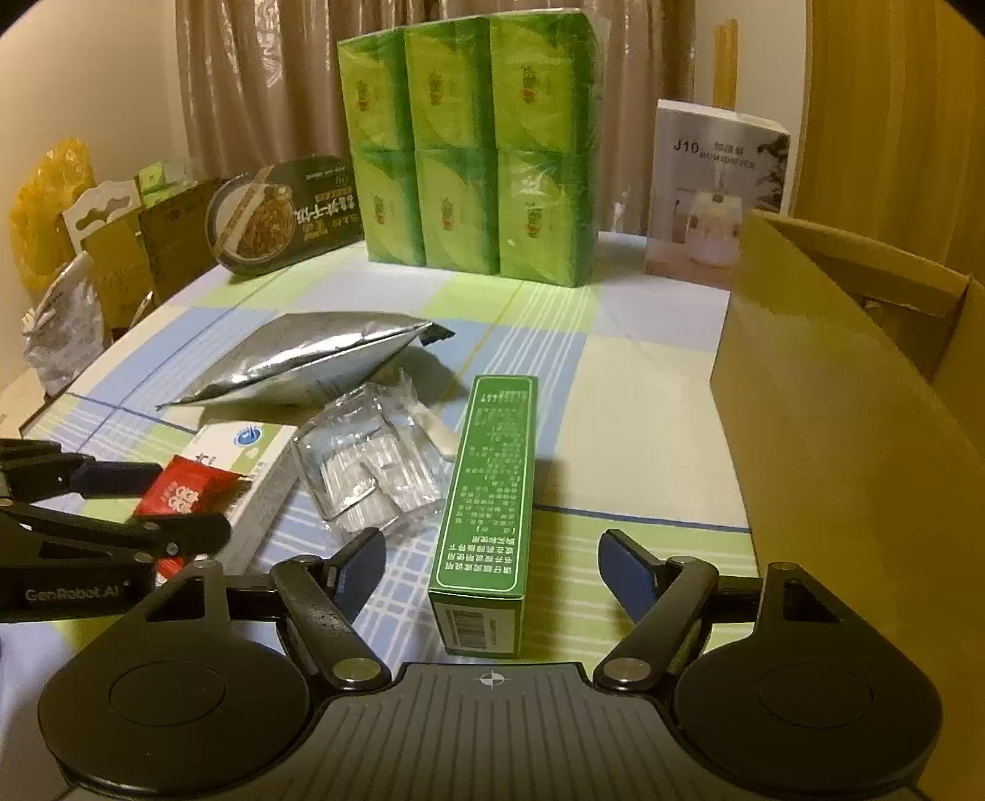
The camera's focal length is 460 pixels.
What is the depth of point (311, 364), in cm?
25.1
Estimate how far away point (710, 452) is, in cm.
24.9
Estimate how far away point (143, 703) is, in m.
0.039
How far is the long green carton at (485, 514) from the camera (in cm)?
15.9
